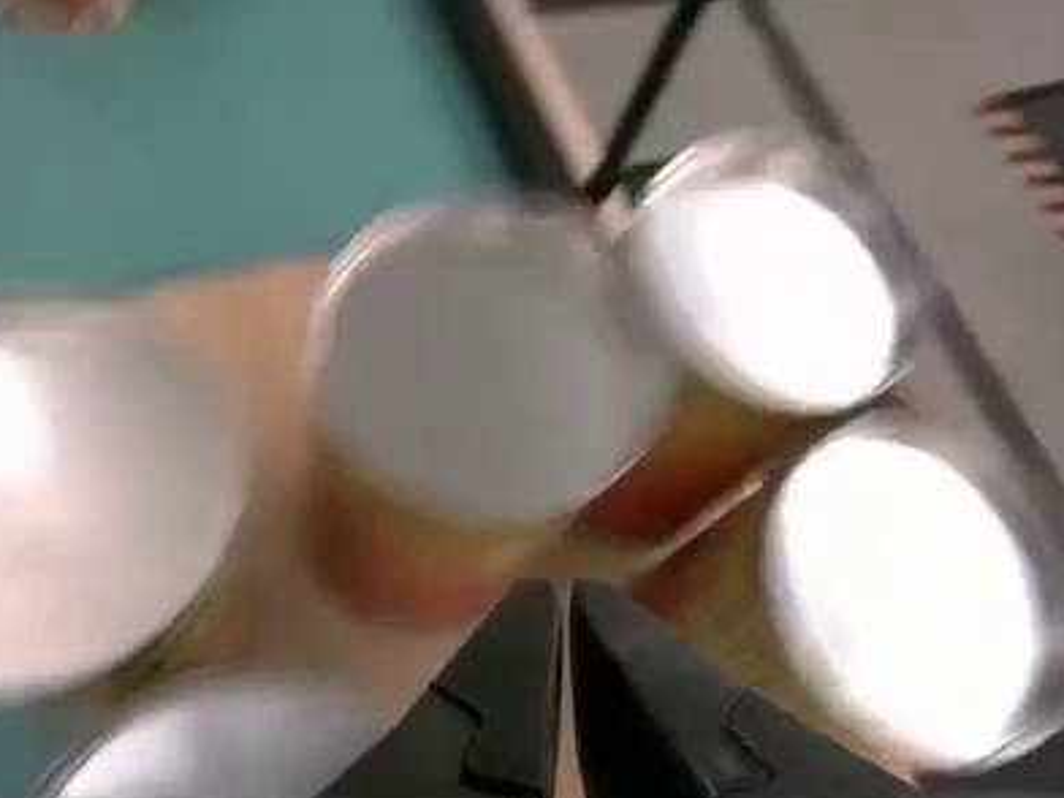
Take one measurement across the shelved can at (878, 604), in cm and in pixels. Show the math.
Physical size ≈ 6.5 cm
Edge pixels: (780, 478), (1000, 761)
Size in pixels = √((1000 − 780)² + (761 − 478)²) = 358 px
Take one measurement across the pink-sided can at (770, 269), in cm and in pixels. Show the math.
Physical size ≈ 8.1 cm
Edge pixels: (743, 480), (788, 133)
Size in pixels = √((788 − 743)² + (480 − 133)²) = 350 px
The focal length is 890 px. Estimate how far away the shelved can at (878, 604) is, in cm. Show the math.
Distance from the camera = focal length × physical size / size in pixels = 890 × 6.5 / 358 = 16.2 cm
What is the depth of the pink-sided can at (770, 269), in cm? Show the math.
Distance from the camera = focal length × physical size / size in pixels = 890 × 8.1 / 350 = 20.6 cm
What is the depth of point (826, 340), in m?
0.192
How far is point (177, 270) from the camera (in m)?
0.318
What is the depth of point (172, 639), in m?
0.144
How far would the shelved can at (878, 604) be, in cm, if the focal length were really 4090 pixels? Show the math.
Distance from the camera = focal length × physical size / size in pixels = 4090 × 6.5 / 358 = 74.3 cm
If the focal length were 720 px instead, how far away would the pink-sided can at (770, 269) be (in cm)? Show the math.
Distance from the camera = focal length × physical size / size in pixels = 720 × 8.1 / 350 = 16.7 cm
